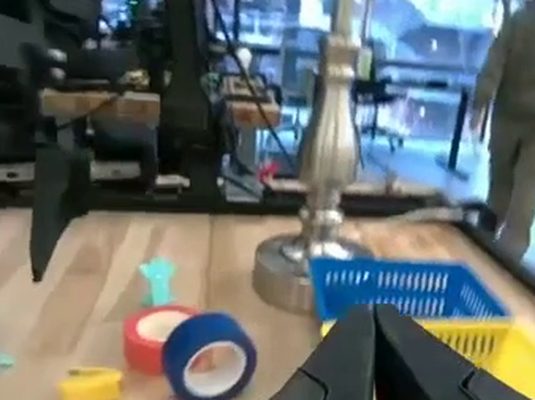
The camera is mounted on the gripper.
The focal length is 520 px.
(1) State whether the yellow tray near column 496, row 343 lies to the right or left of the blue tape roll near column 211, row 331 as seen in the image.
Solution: right
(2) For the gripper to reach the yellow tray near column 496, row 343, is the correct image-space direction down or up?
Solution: down
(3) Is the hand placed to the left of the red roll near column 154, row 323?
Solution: no
